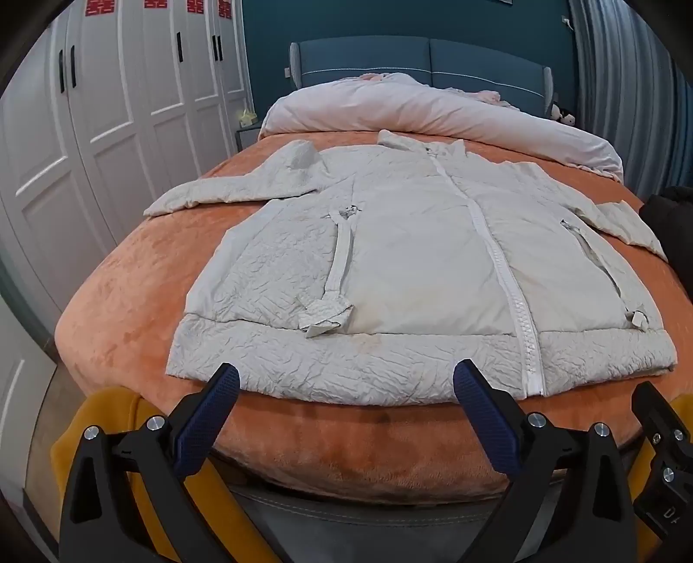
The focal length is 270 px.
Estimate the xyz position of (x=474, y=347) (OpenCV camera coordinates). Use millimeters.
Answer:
(78, 35, 151)

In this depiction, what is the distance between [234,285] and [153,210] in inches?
16.73

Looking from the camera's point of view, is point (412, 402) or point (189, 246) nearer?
point (412, 402)

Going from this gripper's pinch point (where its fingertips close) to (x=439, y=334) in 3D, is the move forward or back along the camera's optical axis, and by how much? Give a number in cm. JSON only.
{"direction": "forward", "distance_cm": 3.3}

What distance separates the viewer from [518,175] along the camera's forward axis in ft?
1.496

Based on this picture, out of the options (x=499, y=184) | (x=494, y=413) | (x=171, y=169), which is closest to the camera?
(x=494, y=413)

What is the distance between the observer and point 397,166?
0.469 metres

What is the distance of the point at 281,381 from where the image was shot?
15.5 cm

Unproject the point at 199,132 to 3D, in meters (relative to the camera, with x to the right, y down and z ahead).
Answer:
(-0.924, -0.985, 1.261)

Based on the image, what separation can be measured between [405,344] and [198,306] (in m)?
0.165

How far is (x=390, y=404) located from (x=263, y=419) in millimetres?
95

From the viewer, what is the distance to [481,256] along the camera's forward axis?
0.713 feet

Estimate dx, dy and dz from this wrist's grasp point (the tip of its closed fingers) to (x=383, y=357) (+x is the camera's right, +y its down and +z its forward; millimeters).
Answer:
(21, 5, 25)

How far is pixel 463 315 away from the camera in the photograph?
0.166 meters

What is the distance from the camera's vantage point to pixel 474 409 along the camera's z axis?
0.282 feet

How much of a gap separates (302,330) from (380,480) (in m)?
0.121

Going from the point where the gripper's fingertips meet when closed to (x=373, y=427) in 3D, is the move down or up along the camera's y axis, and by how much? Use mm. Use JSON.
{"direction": "down", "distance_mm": 59}

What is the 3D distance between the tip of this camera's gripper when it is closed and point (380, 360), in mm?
31

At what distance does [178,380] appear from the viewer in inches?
7.20

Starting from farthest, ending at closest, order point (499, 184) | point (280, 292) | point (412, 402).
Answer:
point (499, 184), point (280, 292), point (412, 402)

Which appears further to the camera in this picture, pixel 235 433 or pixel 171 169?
pixel 171 169

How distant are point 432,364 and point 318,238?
0.168m

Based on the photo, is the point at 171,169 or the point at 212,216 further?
the point at 171,169

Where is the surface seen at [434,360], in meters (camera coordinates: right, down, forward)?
(0.051, 0.041, 0.148)

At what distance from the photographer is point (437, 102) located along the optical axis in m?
0.795

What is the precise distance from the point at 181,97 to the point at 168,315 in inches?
62.02

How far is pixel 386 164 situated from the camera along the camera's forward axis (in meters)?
0.485
